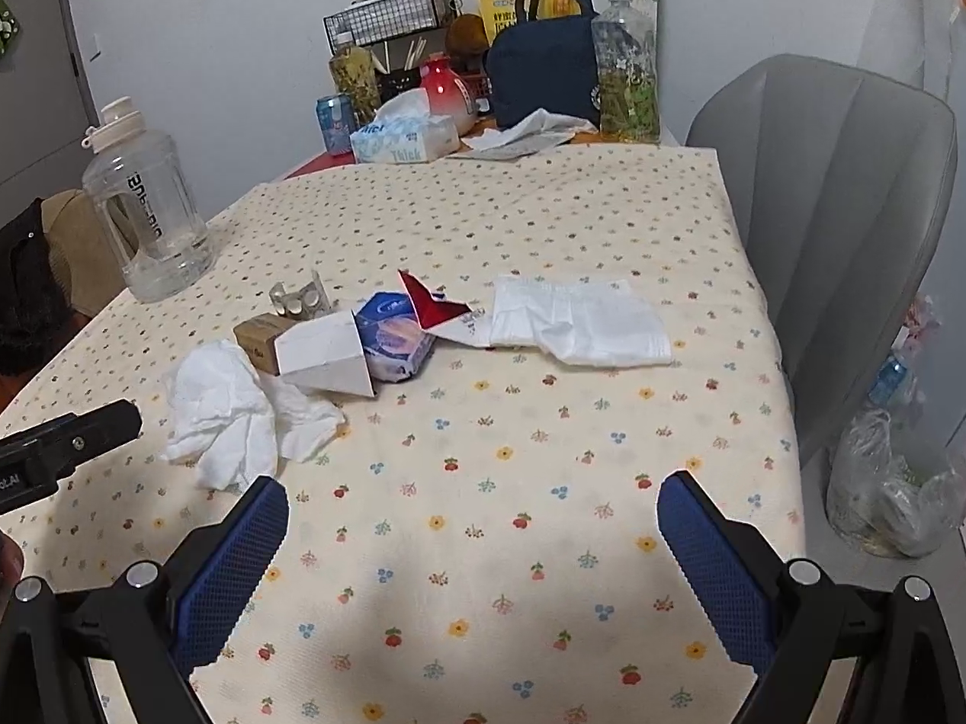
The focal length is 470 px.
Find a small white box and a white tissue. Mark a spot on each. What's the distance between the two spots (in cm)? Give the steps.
Small white box: at (319, 354), depth ≈ 24.0 cm
White tissue: at (239, 420), depth ≈ 22.8 cm
Gap across the image ≈ 5.6 cm
Depth gap = 24.0 − 22.8 = 1.2 cm
Total distance = √(gap across the image² + depth gap²) = √(5.6² + 1.2²) = 5.7 cm
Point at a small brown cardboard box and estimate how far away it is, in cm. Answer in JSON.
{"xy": [256, 334], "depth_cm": 27.9}
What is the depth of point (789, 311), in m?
0.587
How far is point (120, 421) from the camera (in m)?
0.161
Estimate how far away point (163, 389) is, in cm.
30.2
